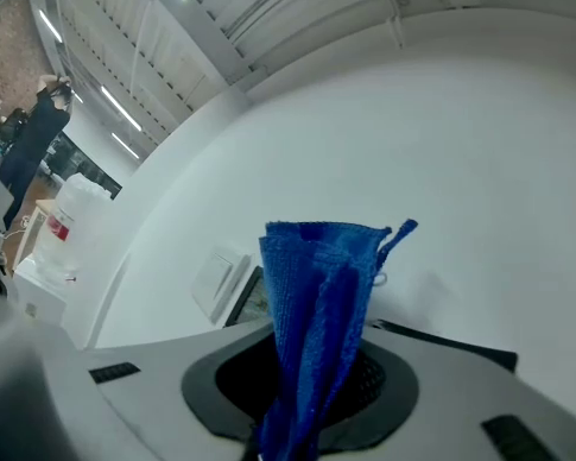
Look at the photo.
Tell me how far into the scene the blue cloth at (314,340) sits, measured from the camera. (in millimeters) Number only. 67
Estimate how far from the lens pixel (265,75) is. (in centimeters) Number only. 155.6
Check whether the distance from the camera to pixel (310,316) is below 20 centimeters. Yes.
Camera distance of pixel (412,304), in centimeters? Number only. 9.0
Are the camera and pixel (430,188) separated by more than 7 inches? No.
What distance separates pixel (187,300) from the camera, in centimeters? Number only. 25.3
